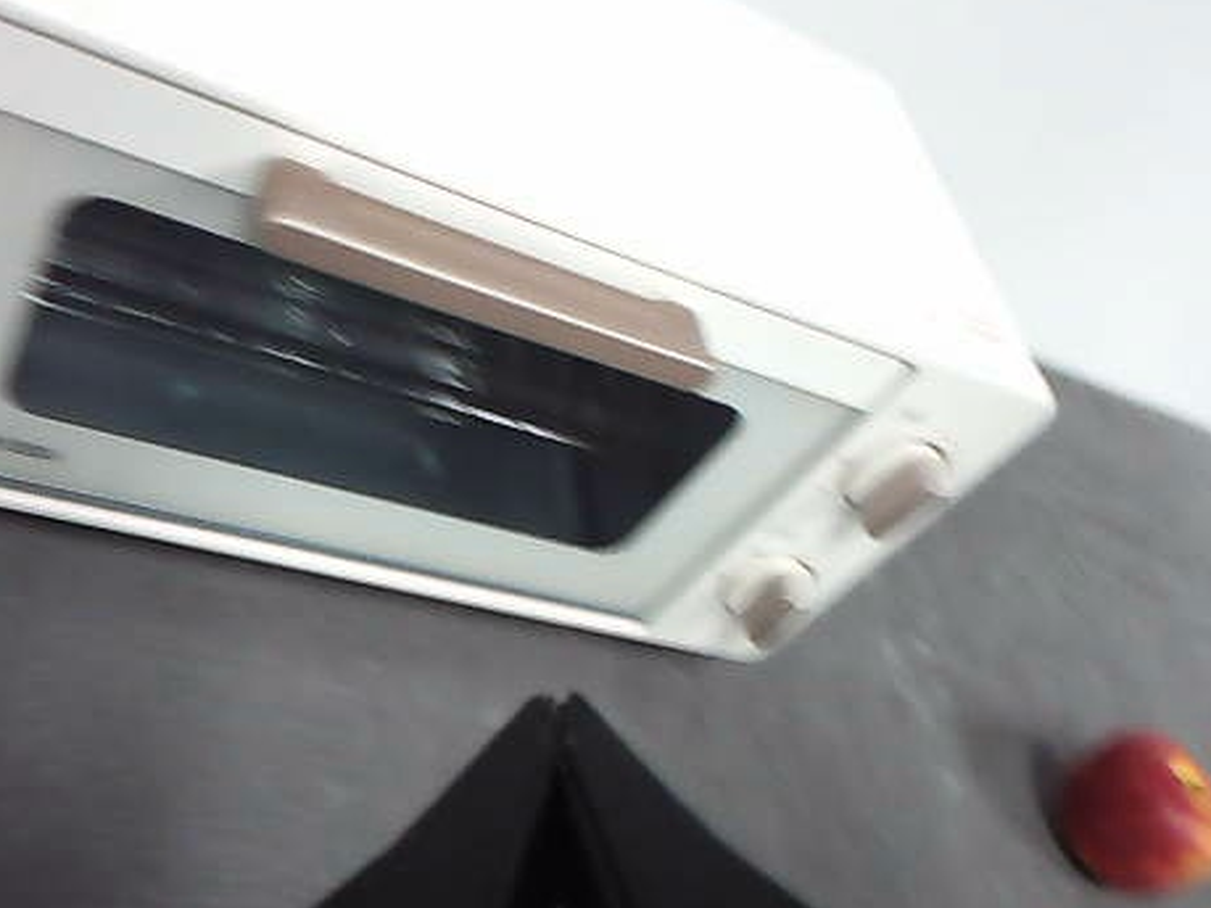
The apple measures seven centimetres across.
